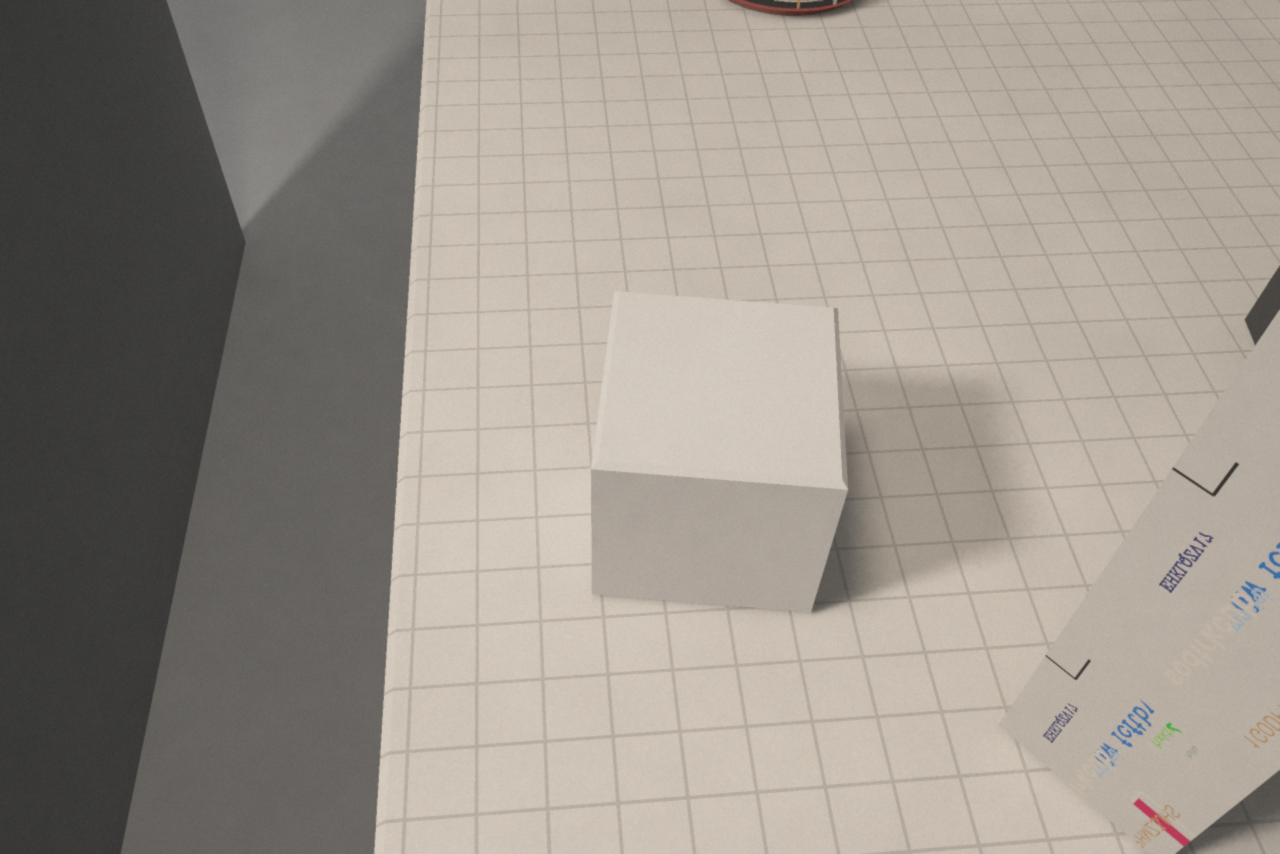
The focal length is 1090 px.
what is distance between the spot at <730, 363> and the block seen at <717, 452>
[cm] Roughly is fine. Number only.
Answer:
2
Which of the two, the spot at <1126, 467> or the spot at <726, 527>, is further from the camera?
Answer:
spot at <1126, 467>
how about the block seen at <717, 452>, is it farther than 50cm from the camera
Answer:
No
